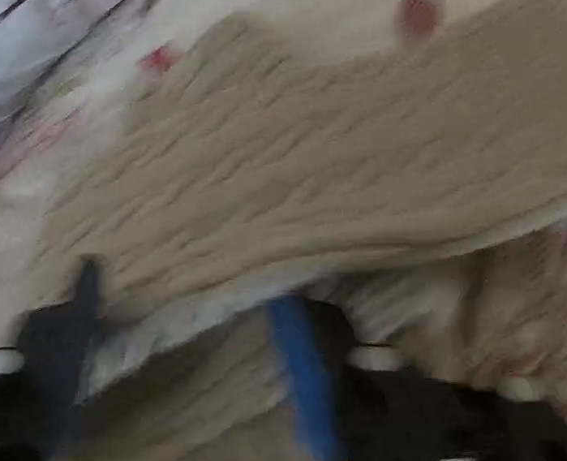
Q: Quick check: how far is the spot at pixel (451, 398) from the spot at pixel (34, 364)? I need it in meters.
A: Best guess: 0.072 metres.
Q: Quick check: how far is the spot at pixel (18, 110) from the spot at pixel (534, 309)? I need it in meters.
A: Best guess: 0.294 metres.
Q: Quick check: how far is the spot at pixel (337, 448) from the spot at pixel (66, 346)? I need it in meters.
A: Best guess: 0.051 metres.
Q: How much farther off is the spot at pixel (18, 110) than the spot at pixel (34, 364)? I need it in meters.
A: That's about 0.195 metres.
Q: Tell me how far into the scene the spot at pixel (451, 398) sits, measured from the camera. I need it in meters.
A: The camera is 0.079 metres from the spot at pixel (451, 398).
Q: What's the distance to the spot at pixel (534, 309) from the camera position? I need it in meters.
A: The depth is 0.131 metres.
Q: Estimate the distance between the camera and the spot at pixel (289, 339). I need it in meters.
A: About 0.099 metres.
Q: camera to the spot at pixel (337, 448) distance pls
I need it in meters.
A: Close to 0.075 metres.
